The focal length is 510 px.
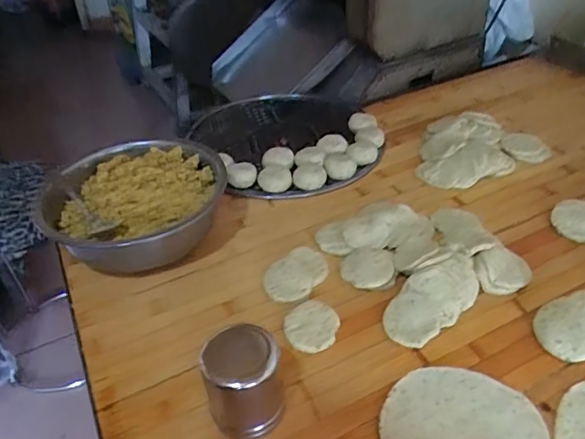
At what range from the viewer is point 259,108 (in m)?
0.973

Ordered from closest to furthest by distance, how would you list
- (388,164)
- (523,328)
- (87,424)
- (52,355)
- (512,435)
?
(512,435) → (523,328) → (388,164) → (87,424) → (52,355)

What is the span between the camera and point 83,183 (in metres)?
0.708

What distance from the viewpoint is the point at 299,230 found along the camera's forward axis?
66.9 cm

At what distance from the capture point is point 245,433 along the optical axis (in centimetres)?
44.9

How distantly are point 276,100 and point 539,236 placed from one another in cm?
53.0

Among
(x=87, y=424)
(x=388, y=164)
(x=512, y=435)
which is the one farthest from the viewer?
(x=87, y=424)

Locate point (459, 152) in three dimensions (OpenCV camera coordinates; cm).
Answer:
(24.8, -10.0, 76.4)

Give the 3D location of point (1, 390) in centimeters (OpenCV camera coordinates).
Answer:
(-69.3, 40.8, 122.3)

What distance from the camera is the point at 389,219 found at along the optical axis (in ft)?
2.096

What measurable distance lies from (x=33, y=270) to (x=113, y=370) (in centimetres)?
112.0

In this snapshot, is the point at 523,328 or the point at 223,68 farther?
the point at 223,68

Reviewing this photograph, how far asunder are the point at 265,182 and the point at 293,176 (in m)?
0.042

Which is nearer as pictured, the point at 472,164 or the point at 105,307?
the point at 105,307

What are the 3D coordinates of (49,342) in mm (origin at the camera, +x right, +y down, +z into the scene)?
(-670, 341, 1418)

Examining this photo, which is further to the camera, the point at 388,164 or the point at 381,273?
the point at 388,164

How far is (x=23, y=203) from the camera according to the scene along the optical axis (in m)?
1.097

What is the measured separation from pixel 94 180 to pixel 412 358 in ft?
1.544

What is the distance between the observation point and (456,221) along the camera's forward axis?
25.57 inches

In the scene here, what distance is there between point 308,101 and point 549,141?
42.8cm

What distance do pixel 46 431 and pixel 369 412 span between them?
988 mm

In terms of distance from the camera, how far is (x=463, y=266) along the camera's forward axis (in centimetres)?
57.0

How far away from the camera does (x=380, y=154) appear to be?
0.802 m
